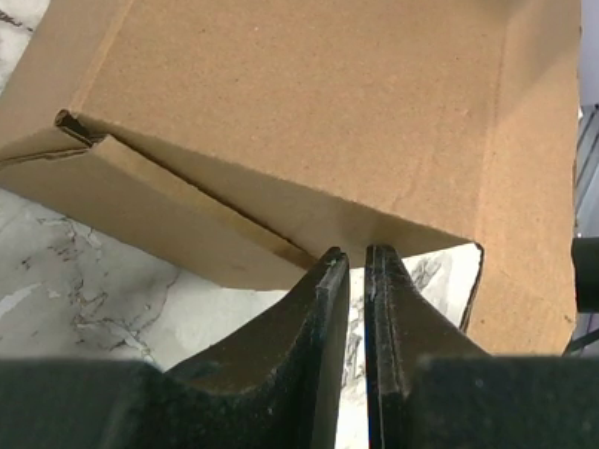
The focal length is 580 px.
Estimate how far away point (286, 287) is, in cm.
18.9
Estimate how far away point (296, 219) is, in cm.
13.9
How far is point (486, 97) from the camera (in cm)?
15.9
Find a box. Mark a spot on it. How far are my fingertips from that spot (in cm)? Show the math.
Where the fingertips would meet: at (357, 258), depth ≈ 14.9 cm
Box: at (302, 48), depth ≈ 13.0 cm
Forward = object depth − fingertip depth = 13.0 − 14.9 = -1.9 cm
Right of the fingertips ≈ -1.1 cm
Down from the fingertips ≈ -4.9 cm
Total distance = √(forward² + right² + down²) = √((-1.9)² + (-1.1)² + (-4.9)²) = 5.4 cm
